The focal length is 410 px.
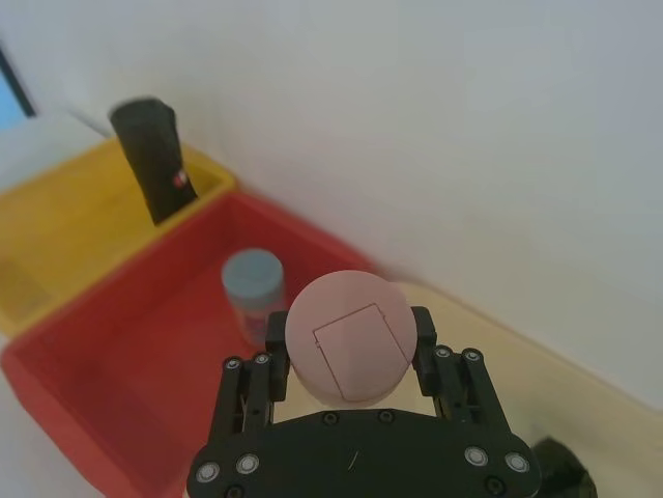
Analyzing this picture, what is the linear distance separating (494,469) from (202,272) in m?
0.371

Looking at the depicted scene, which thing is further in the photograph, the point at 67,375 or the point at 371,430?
the point at 67,375

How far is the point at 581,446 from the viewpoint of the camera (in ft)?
0.963

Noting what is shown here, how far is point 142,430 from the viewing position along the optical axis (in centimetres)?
32.4

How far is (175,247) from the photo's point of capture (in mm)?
380

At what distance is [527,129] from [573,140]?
2.3 centimetres

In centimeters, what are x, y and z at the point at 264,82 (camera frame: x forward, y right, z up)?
(33.5, -5.7, 13.7)

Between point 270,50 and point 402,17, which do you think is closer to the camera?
point 402,17

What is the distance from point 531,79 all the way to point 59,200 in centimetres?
47.3

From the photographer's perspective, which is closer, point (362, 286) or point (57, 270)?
point (362, 286)

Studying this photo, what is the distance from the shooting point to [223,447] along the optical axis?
0.108 metres

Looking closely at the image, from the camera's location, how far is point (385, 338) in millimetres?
154

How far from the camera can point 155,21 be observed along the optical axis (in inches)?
14.97

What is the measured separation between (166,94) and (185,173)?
112 mm

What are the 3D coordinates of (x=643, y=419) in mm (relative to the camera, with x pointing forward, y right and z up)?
(264, 203, -112)

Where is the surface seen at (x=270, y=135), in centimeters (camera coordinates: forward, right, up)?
(36.8, -5.7, 10.2)

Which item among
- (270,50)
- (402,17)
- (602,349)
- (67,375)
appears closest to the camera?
(402,17)

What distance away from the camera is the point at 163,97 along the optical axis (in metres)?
0.447

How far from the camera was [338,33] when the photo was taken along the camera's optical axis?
10.42 inches

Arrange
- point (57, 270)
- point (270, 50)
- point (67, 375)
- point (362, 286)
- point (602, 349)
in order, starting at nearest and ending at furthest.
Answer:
point (362, 286) < point (602, 349) < point (270, 50) < point (67, 375) < point (57, 270)

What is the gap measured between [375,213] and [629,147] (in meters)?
0.182

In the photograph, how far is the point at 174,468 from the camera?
0.307 m

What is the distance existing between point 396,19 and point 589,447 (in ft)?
1.049
